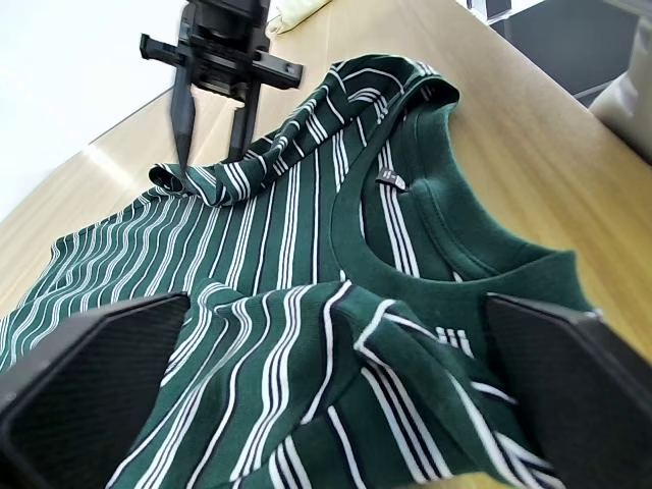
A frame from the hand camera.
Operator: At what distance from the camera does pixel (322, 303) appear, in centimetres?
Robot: 10.9 centimetres.
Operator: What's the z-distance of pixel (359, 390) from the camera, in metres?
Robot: 0.099 metres.
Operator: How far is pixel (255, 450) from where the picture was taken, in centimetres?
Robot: 9.8 centimetres.
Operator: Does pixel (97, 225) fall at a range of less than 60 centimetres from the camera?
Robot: Yes.
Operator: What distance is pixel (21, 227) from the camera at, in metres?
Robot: 0.540 metres.
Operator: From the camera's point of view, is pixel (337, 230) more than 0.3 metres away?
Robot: No.
